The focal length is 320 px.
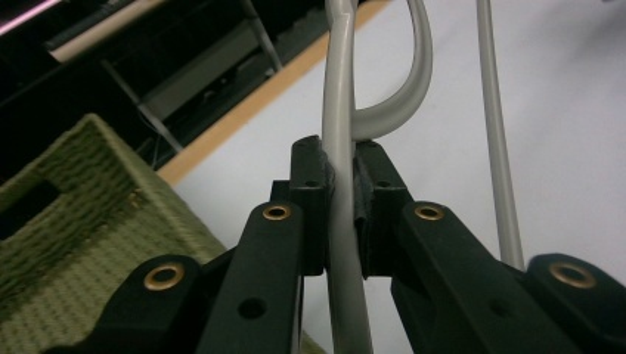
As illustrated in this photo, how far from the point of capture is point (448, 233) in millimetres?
71

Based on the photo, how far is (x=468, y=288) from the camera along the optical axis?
5.6 cm

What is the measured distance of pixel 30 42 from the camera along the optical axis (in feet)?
4.31

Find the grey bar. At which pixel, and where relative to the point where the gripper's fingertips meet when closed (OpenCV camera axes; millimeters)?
[340,192], offset (-2, 3, -17)

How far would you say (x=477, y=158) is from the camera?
0.29 m

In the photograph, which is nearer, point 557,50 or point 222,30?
point 557,50

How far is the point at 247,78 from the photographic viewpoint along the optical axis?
7.156 ft

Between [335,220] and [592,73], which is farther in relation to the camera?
[592,73]

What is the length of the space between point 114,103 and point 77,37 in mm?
333

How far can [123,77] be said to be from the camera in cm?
155.6

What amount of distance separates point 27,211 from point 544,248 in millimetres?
1794

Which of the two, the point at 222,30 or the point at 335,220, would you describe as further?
the point at 222,30

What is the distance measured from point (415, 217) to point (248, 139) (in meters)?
0.40

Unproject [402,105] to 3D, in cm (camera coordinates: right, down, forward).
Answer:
(3.9, -3.2, 14.1)

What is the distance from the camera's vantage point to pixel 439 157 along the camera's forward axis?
0.31 m

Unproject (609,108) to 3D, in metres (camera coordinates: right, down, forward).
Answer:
(0.262, -0.061, 0.282)

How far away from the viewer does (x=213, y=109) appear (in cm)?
203.6

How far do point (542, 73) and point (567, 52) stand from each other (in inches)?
1.75
